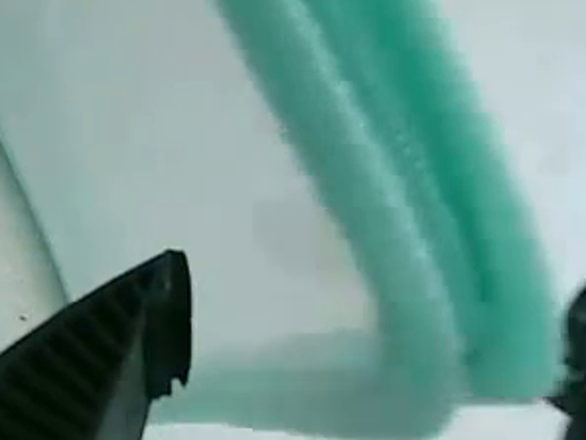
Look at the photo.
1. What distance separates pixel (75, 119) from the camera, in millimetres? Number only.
309
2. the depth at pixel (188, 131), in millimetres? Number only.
331
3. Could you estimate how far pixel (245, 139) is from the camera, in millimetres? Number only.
343
